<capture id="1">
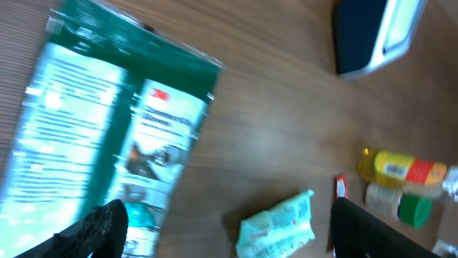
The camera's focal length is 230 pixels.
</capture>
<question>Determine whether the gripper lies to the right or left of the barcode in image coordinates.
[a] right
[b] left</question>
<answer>[b] left</answer>
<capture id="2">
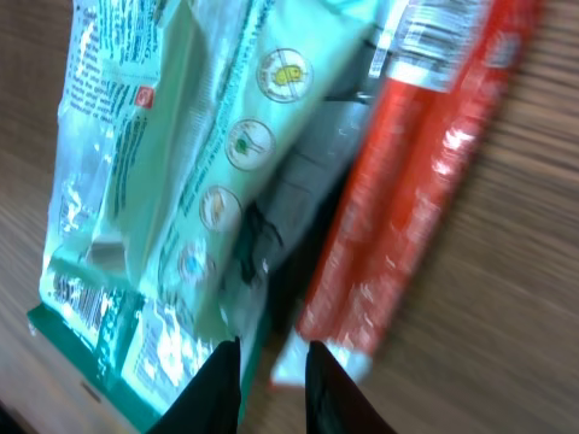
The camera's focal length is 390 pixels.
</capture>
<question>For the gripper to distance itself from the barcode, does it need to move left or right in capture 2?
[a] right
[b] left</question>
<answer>[b] left</answer>
